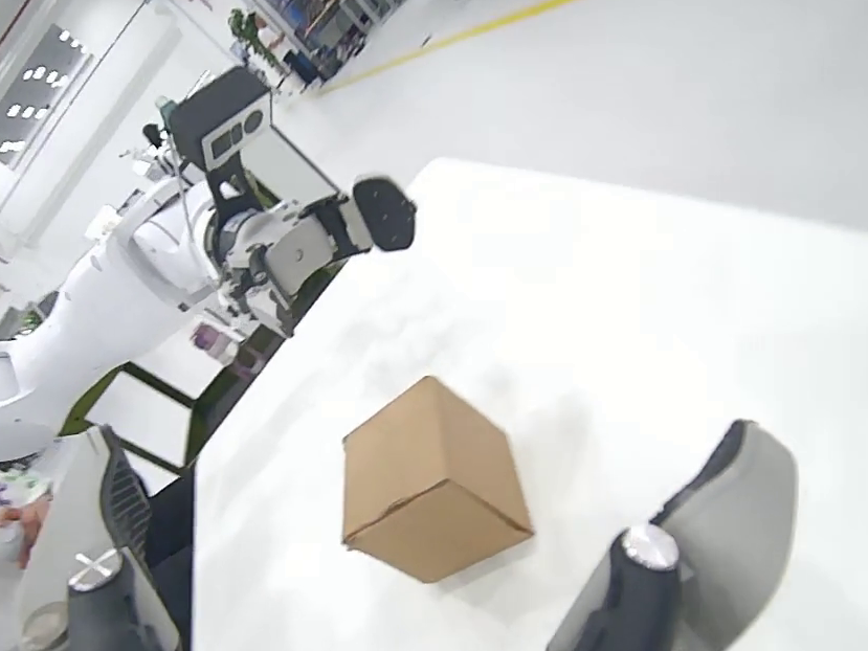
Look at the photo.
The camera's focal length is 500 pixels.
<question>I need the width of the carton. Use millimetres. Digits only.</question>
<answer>119</answer>
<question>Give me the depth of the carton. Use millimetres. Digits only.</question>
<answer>258</answer>
